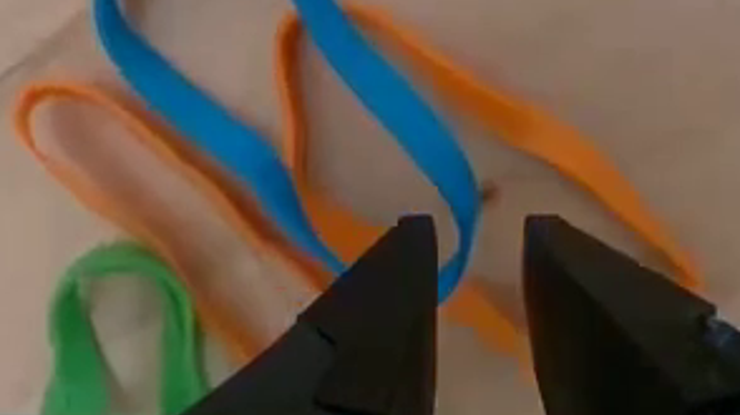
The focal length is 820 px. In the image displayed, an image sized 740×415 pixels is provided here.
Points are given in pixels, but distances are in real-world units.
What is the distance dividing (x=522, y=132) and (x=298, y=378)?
0.067m

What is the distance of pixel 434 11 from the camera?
12.3cm

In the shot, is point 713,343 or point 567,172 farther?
point 567,172

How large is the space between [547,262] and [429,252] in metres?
0.014

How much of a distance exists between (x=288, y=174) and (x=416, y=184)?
2.0cm

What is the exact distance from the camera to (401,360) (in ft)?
0.224

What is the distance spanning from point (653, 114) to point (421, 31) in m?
0.037

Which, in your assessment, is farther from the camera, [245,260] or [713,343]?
[245,260]

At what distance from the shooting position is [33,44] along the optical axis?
0.136m

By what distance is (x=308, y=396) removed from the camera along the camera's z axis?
0.206 feet

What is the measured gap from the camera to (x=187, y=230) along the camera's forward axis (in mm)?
133

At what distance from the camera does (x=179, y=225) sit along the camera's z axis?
0.133m

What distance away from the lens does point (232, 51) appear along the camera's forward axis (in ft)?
0.423

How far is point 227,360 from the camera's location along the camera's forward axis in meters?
0.134

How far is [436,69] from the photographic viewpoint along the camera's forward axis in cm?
12.2

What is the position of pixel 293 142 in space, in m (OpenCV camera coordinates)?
(-0.012, -0.010, 0.126)

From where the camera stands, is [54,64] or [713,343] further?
[54,64]

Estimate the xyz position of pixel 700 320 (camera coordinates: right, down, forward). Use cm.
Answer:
(3.0, 1.0, 7.5)

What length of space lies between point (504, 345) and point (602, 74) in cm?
4.4

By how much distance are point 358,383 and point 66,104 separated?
9.0 cm

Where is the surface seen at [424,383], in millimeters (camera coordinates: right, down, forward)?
(5, 17, 81)
